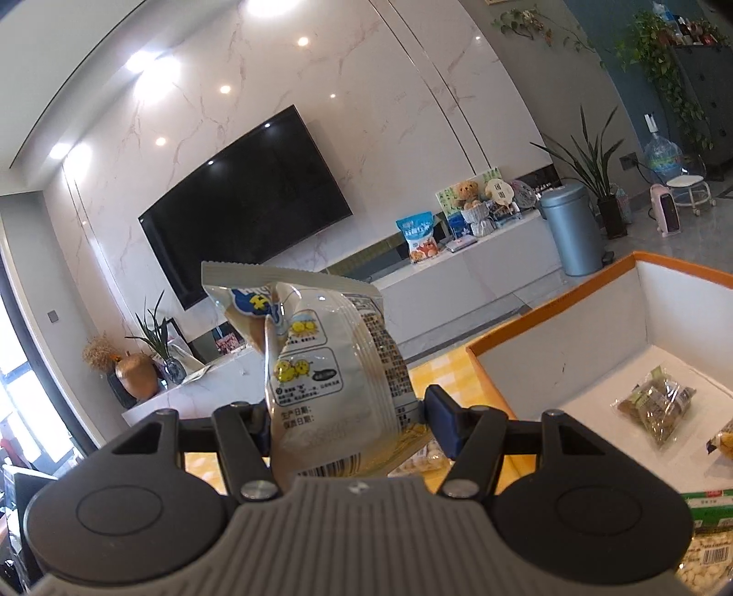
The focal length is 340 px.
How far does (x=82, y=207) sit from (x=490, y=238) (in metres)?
2.816

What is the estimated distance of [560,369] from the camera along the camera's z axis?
0.282 meters

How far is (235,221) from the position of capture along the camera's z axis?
69.18 inches

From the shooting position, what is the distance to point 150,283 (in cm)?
202.1

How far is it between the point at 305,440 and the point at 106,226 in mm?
2665

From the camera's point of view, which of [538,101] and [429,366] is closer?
[429,366]

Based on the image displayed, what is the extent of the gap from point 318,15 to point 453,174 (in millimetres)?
1254

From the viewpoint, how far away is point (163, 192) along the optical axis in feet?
5.977

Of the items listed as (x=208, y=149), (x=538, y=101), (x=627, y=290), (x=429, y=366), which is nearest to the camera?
(x=627, y=290)

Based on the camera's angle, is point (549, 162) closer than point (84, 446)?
Yes

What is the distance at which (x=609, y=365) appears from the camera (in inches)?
11.05

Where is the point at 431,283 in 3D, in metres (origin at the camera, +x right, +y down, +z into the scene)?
(0.333, -0.128, 1.606)

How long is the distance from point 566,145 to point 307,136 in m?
1.444

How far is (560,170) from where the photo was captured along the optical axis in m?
1.585

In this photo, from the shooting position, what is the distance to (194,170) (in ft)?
5.802

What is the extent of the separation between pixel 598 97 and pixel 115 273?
3446mm

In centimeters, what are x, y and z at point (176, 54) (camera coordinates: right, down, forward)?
(-121.7, -167.6, 153.9)

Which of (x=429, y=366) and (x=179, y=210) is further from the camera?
(x=179, y=210)

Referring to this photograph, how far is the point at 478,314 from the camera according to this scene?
1.564m

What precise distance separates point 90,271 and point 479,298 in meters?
2.728

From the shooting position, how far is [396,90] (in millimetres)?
1555

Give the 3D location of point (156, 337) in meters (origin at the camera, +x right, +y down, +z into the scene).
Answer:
(-1.365, 0.183, 2.007)

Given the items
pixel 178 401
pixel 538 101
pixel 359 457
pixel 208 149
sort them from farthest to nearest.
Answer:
pixel 178 401, pixel 208 149, pixel 538 101, pixel 359 457
